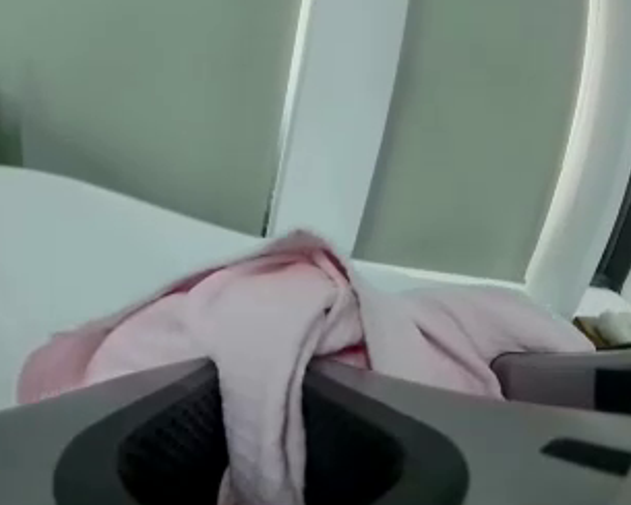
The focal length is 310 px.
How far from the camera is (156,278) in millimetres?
672

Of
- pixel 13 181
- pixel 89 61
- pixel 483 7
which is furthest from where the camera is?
pixel 483 7

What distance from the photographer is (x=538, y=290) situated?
1.143m

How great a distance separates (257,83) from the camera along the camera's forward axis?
0.732 m

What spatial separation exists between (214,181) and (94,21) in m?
0.576

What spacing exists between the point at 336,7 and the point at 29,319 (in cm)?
97.6

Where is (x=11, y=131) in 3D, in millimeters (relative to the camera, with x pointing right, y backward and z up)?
(-919, -633, 349)

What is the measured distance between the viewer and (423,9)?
72.0 centimetres

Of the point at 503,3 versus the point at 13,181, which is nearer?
the point at 13,181

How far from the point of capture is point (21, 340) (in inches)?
19.44

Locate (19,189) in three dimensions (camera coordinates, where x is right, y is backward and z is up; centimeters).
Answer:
(-64.0, -48.9, 12.0)

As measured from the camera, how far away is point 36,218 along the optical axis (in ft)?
1.712

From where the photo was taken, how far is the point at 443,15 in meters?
0.735

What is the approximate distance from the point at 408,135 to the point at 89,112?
3.024ft

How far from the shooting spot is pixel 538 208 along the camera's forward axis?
106.1cm

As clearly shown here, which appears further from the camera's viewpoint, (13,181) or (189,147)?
(189,147)

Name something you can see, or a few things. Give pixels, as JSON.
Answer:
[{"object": "pink fabric", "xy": [265, 423]}]

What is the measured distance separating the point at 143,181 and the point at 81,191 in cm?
21.2
